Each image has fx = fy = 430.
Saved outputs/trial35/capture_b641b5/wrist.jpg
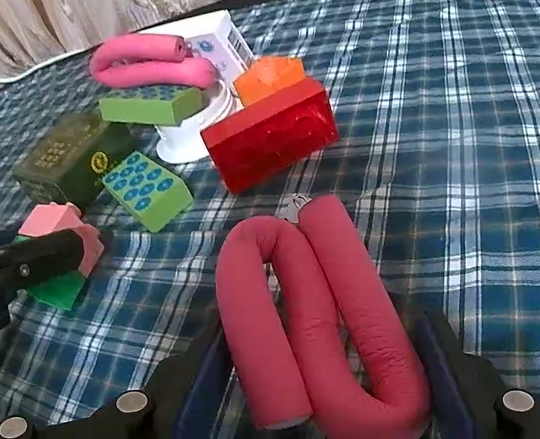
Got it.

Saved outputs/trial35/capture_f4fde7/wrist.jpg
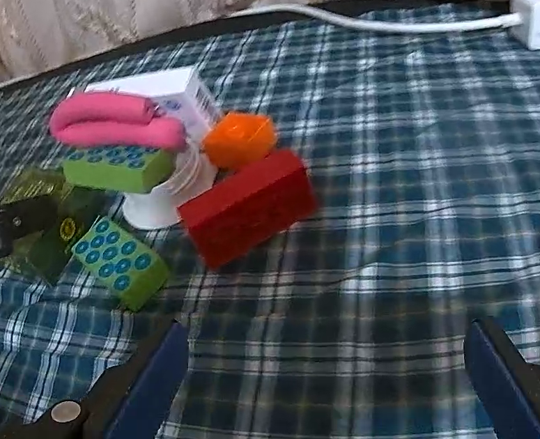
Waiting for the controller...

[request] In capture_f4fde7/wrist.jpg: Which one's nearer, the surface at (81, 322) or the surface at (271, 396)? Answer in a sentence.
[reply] The nearer one is the surface at (271, 396).
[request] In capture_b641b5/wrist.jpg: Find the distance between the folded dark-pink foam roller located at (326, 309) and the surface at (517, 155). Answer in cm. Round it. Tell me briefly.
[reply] 12 cm or so.
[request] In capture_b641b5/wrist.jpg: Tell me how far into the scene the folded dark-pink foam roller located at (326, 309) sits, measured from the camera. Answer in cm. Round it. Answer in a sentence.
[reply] It's about 11 cm away.
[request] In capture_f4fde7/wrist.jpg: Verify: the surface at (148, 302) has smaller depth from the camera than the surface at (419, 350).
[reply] no
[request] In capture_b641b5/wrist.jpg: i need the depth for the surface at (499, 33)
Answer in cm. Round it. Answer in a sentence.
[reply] It's roughly 24 cm from the lens.
